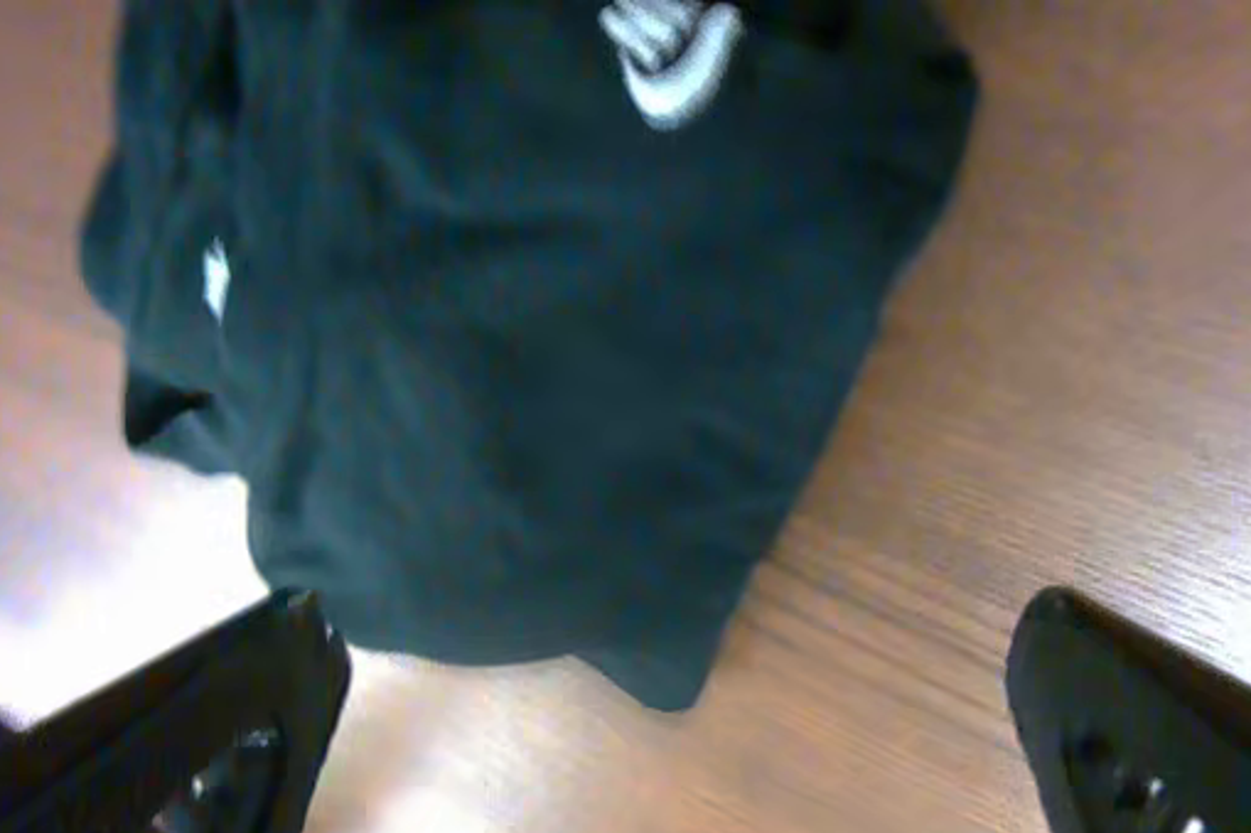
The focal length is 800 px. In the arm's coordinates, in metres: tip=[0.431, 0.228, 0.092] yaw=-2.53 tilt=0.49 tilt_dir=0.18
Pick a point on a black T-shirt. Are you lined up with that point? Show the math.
Black T-shirt: at (502, 234)
Where the gripper would land: (870, 497)
Offset right in the picture ~ -0.074 m
Offset up in the picture ~ 0.059 m
Picture right, in the arm's axes = (cos(yaw), sin(yaw)) = (cos(-2.53), sin(-2.53)) = (-0.819, -0.574)
Picture up, in the arm's axes = (-sin(yaw), cos(yaw)) = (0.574, -0.819)
Move = offset right * picture right + offset up * picture up = -0.074 * (-0.819, -0.574) + 0.059 * (0.574, -0.819) = (0.094, -0.006) m
Target = tip + move = (0.431, 0.228) + (0.094, -0.006) = (0.525, 0.222) m
Length of the move = sqrt(0.094**2 + (-0.006)**2) = 0.094 m
Lined up (within 0.02 m)? 0.094 >= 0.02, so no
